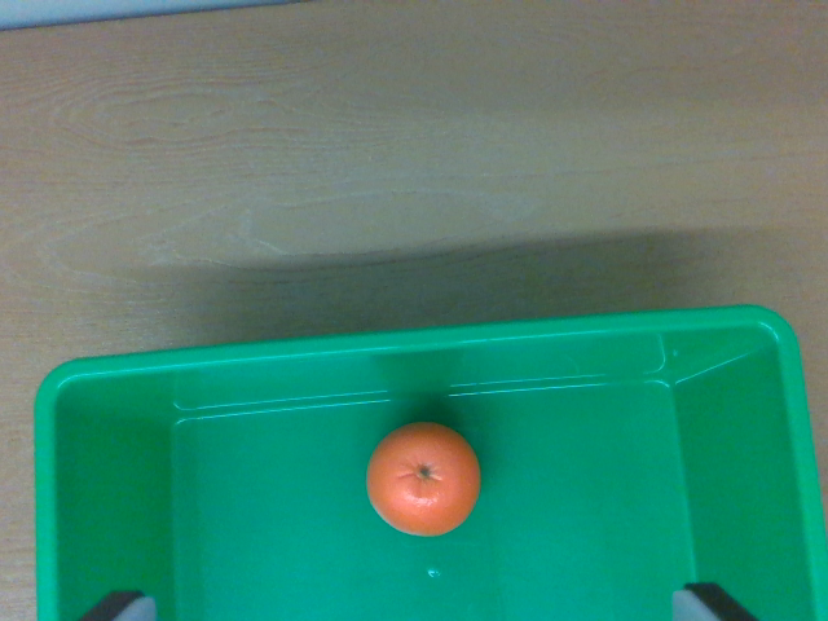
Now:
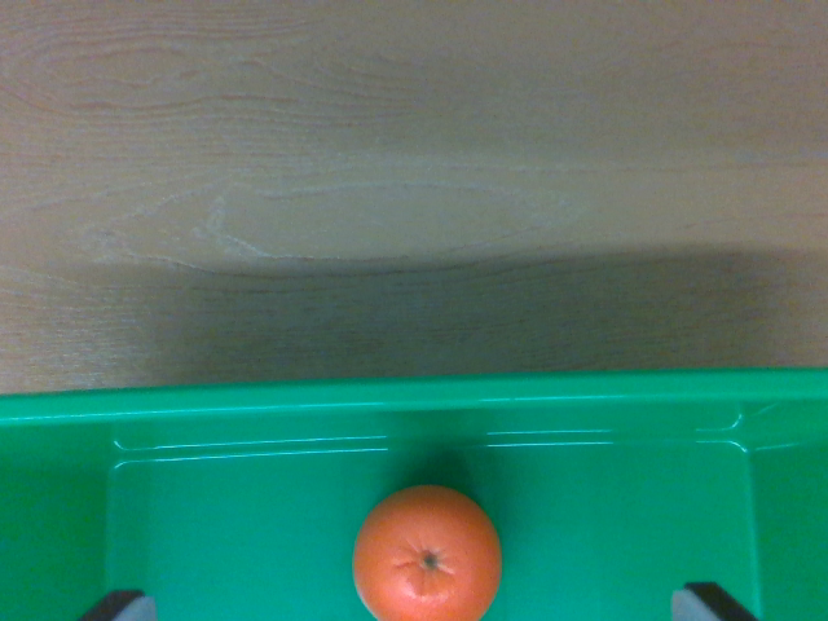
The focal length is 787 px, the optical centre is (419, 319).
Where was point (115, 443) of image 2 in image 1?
[175, 404]
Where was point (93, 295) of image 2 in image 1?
[151, 291]
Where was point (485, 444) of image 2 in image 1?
[467, 393]
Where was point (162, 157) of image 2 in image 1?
[200, 179]
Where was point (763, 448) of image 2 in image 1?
[683, 379]
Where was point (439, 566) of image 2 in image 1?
[431, 475]
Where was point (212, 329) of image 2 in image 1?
[246, 313]
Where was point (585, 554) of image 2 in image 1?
[548, 475]
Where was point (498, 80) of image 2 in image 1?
[464, 107]
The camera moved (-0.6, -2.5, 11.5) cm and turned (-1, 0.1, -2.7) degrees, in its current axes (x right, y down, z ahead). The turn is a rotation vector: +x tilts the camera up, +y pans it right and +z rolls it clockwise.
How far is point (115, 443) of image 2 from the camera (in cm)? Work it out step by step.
In image 1: (175, 404)
Lens distortion: small
Corrected for the turn = (175, 404) rotated by (1, -0.1, 2.7) degrees = (170, 379)
Parallax in y = 379 - 443 = -64 px
Pixels from centre = 379 - 319 = 60 px
Depth = (focal length * move down - pixels from centre * move ahead) / parallax = (787 * (-2.5) - 60 * 11.5) / (-64) = (-1967.5 - 690) / (-64) = -2657.5 / (-64) = 41.5 cm
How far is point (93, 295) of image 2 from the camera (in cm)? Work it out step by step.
In image 1: (151, 291)
Lens distortion: small
Corrected for the turn = (151, 291) rotated by (1, -0.1, 2.7) degrees = (151, 265)
Parallax in x = 151 - 93 = 58 px
Pixels from centre = 151 - 419 = -268 px
Depth = (focal length * move right - pixels from centre * move ahead) / parallax = (787 * (-0.6) - (-268) * 11.5) / 58 = (-472.2 - (-3082)) / 58 = 2609.8 / 58 = 45.0 cm
